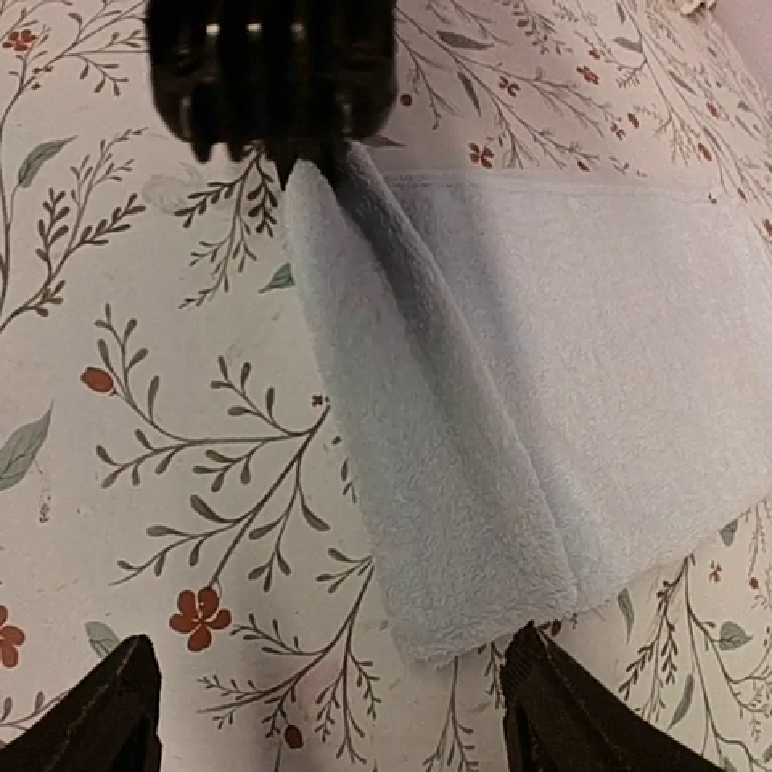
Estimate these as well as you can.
how much do we shift the wrist sideways to center the fingers on the towel near (571, 370)
[a] left 97 millimetres
[b] right 97 millimetres
b

Forward gap along the gripper's axis between gripper tips and the towel near (571, 370)?
[a] 413 millimetres
[b] 124 millimetres
[c] 227 millimetres
b

